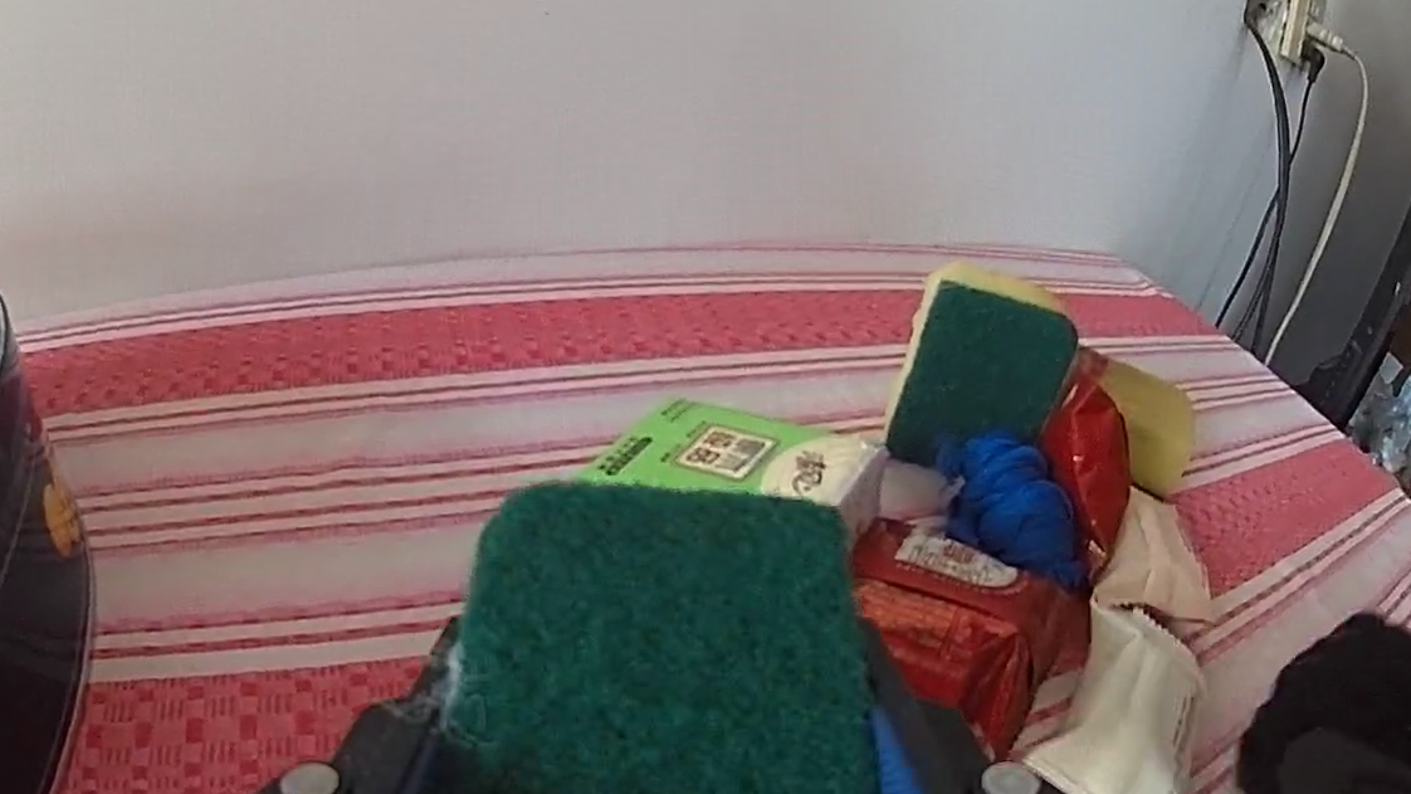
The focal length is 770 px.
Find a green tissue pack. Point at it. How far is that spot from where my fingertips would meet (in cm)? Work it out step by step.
Where the fingertips would meet: at (659, 637), depth ≈ 13.1 cm
Green tissue pack: at (683, 446), depth ≈ 20.3 cm
Forward = object depth - fingertip depth = 20.3 - 13.1 = 7.2 cm
Right of the fingertips ≈ 0.6 cm
Down from the fingertips ≈ -3.2 cm
Straight-line distance = √(forward² + right² + down²) = √(7.2² + 0.6² + (-3.2)²) = 7.9 cm
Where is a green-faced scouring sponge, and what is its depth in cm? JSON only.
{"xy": [655, 758], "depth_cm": 8.0}
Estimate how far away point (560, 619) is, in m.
0.089
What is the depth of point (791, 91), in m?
0.351
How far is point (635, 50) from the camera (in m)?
0.309
